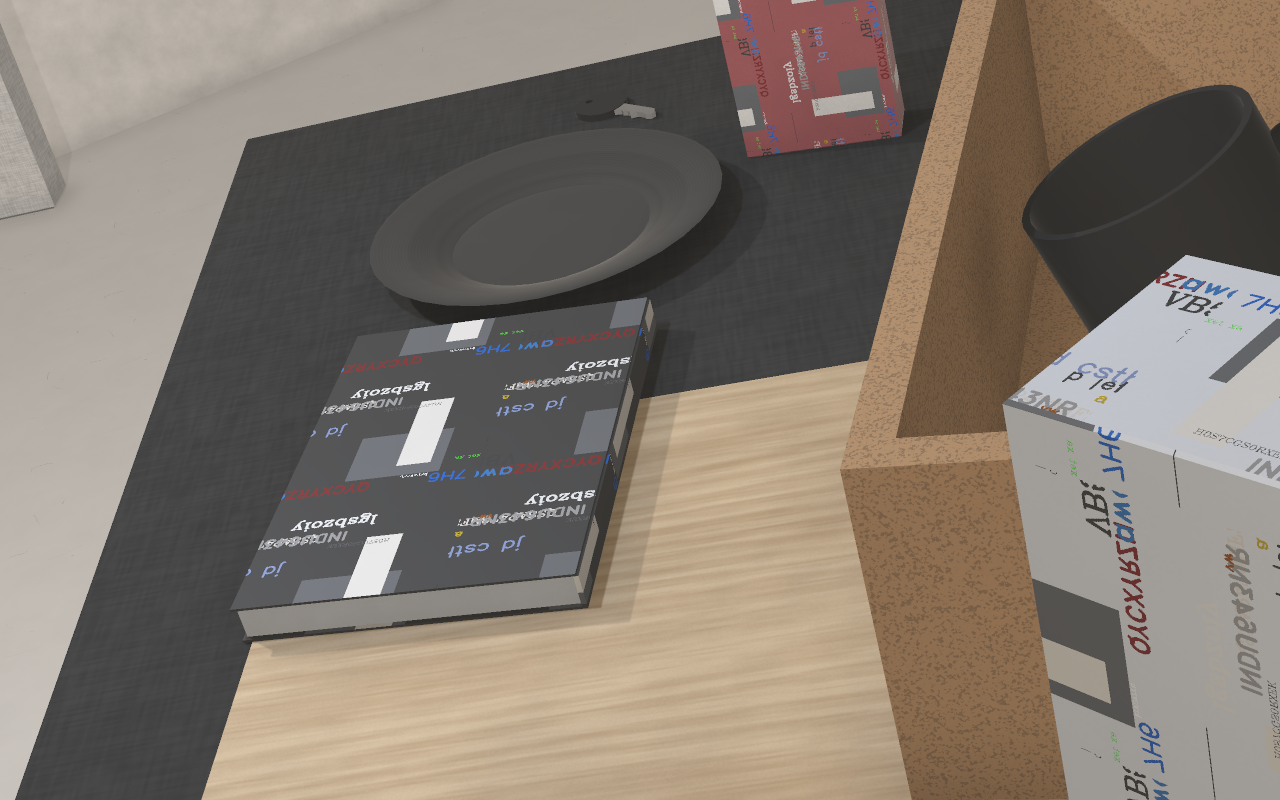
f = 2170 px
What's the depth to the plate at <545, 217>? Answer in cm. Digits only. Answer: 102.6
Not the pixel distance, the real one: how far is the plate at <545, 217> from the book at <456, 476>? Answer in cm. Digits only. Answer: 23.4
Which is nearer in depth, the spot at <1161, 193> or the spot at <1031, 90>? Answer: spot at <1161, 193>
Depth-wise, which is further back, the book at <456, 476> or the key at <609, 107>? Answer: key
